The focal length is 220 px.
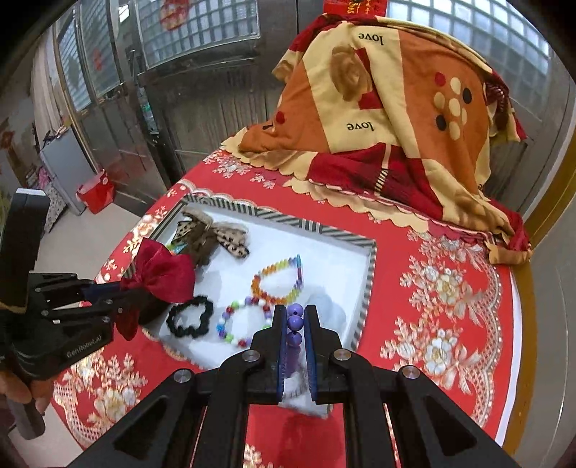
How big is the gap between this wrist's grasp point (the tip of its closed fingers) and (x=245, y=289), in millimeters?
169

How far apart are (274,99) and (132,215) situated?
1.685m

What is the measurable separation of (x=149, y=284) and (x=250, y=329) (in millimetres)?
132

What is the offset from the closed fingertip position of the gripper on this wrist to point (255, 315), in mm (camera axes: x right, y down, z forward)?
(-45, 38, 138)

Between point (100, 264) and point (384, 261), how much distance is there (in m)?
1.937

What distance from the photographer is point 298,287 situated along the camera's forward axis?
28.3 centimetres

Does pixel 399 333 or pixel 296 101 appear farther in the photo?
pixel 296 101

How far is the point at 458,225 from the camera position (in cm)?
33.8

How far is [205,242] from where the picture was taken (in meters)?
0.307

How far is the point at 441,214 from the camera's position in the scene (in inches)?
13.46

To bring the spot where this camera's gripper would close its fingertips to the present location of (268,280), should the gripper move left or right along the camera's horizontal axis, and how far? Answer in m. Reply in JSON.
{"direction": "left", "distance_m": 0.030}

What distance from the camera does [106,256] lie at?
1.347 metres

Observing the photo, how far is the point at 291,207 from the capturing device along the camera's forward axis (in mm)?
376

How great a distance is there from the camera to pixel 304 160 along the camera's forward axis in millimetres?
407

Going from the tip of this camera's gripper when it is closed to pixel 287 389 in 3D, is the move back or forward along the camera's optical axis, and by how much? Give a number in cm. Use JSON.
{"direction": "forward", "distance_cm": 7.9}

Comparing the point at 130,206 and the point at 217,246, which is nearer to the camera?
the point at 217,246

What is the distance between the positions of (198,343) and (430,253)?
369mm

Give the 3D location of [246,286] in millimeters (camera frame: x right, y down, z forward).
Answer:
(-59, 41, 290)

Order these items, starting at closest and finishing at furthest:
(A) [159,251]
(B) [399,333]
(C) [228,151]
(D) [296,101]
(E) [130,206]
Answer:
1. (A) [159,251]
2. (B) [399,333]
3. (D) [296,101]
4. (C) [228,151]
5. (E) [130,206]

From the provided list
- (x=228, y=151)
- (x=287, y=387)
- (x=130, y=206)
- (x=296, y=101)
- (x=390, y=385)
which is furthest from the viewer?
(x=130, y=206)

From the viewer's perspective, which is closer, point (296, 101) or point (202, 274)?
point (202, 274)

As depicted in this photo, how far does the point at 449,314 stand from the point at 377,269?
134mm

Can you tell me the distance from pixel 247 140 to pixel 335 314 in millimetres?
436

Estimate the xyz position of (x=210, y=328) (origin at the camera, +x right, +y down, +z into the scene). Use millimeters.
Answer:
(-101, 92, 257)

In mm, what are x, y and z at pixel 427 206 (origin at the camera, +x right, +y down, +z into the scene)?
(258, -92, 354)

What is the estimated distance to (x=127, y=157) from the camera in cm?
115.2

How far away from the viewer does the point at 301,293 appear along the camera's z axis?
282 millimetres
